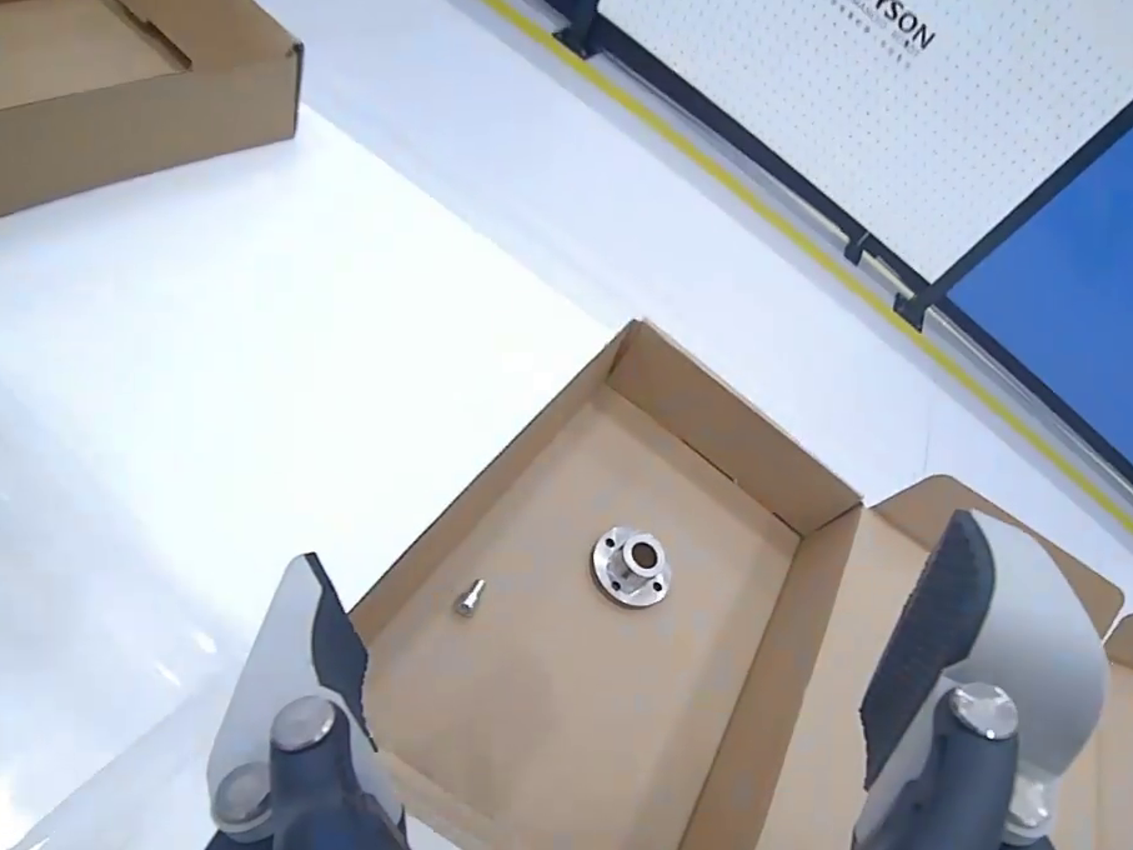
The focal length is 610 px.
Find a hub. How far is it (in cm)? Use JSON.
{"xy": [626, 559], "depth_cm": 36.4}
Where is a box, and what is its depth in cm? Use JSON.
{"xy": [683, 733], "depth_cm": 34.5}
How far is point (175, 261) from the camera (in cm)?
34.0
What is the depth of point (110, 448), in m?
0.284
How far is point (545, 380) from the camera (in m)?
0.415
